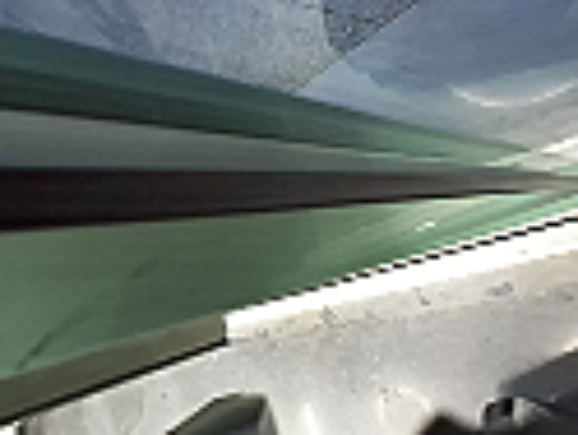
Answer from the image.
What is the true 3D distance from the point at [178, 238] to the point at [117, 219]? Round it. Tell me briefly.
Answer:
Measured in 3D, the distance from the point at [178, 238] to the point at [117, 219] is 3 cm.
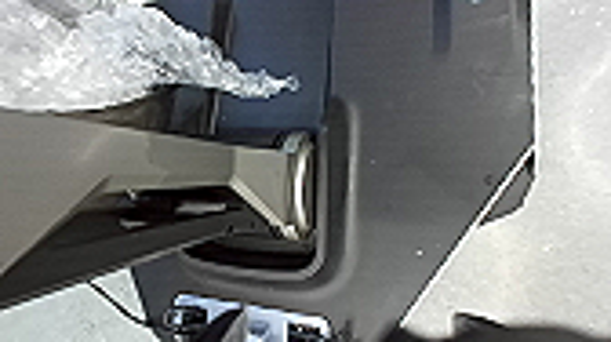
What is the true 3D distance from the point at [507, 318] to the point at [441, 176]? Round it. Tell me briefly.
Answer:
Measured in 3D, the distance from the point at [507, 318] to the point at [441, 176] is 42 cm.
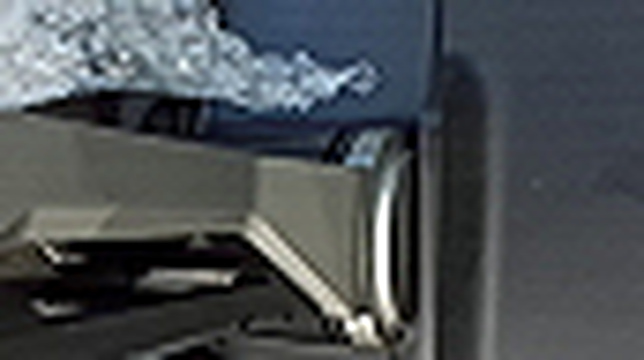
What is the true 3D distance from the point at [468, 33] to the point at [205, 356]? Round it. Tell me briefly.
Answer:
Measured in 3D, the distance from the point at [468, 33] to the point at [205, 356] is 27 cm.
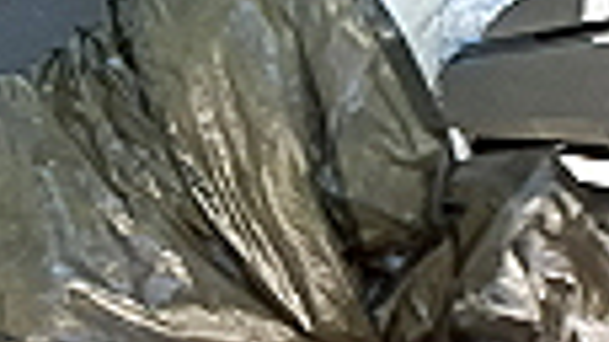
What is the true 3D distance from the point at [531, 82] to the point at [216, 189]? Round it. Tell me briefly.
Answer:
Measured in 3D, the distance from the point at [531, 82] to the point at [216, 189] is 13 cm.
